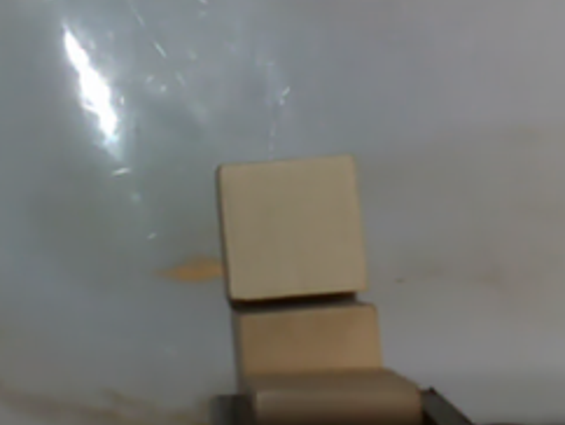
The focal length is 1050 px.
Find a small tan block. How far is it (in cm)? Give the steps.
Position in the image: (288, 201)
Opposite edges: (221, 235), (361, 222)
Apparent size = sqrt((361 - 221)^2 + (235 - 222)^2) = 141 px
Physical size: about 3.0 cm
Depth = focal length * physical size / apparent size = 1050 * 3.0 / 141 = 22.3 cm
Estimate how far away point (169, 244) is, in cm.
25.6
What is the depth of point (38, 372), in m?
0.26
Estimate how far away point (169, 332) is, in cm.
25.5
